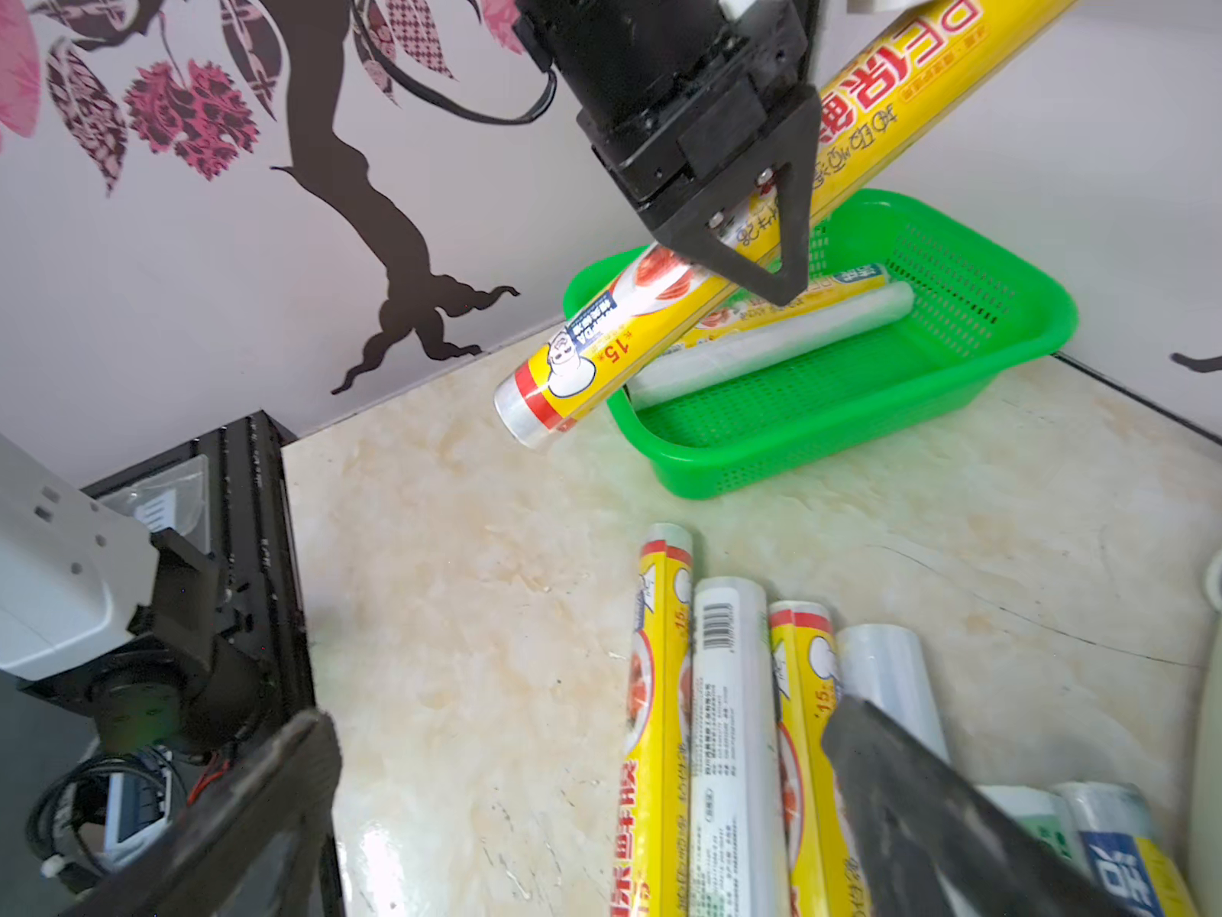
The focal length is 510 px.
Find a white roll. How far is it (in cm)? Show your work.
Pixel: (735, 813)
Edge pixels: (692, 747), (777, 747)
Size in pixels = 777 - 692 = 85 px
True size ≈ 4.6 cm
Distance from the camera = focal length * true size / size in pixels = 510 * 4.6 / 85 = 27.6 cm
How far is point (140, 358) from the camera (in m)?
0.503
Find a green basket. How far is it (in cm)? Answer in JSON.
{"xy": [990, 316], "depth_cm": 45.0}
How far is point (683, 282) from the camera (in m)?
0.231
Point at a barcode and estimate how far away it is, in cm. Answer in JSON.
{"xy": [716, 613], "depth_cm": 33.2}
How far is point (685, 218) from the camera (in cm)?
18.9
